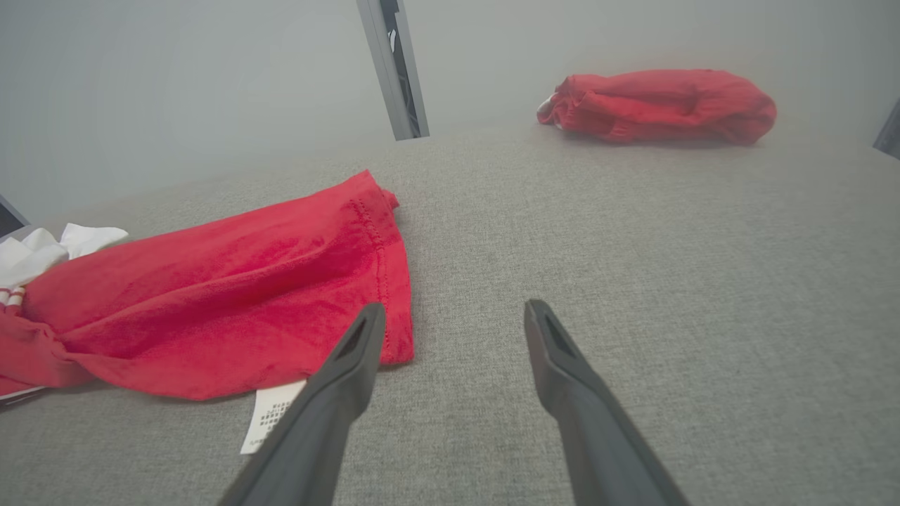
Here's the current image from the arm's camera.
Q: Taking the camera as the origin, where is the white care label? Express it as x, y, z in cm along x right, y down, z forward.
A: (-7.9, 5.4, 16.1)
